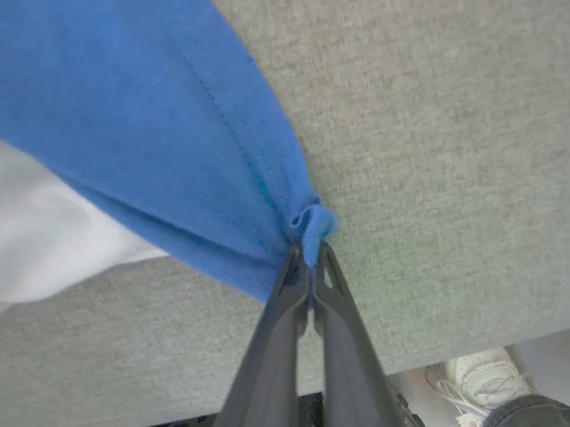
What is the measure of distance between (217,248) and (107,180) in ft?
0.129

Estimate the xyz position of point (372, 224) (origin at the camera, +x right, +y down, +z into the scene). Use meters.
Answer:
(0.030, 0.004, 0.098)

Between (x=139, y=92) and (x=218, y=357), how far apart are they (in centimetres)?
9.9

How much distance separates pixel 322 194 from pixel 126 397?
0.118m

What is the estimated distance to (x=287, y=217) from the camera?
0.096m

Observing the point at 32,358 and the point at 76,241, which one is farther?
the point at 32,358

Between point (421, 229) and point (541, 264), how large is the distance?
49 millimetres

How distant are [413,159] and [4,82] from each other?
0.129 m

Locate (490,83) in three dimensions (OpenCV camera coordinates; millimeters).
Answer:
(65, -42, 87)

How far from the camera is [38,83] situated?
3.66 inches

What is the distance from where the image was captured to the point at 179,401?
126 millimetres

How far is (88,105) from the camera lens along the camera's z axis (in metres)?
0.094

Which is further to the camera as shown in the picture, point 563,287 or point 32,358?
point 32,358

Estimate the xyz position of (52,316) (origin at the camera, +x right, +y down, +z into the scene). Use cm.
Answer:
(-8.8, 3.9, 11.6)

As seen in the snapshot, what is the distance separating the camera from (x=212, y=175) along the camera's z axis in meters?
0.096

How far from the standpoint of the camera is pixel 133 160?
0.095 m

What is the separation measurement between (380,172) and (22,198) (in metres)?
0.112

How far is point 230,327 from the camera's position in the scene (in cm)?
11.3

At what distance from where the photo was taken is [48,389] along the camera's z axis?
0.414 feet

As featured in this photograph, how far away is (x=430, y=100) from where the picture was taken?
0.293 ft

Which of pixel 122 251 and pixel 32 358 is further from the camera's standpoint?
pixel 32 358
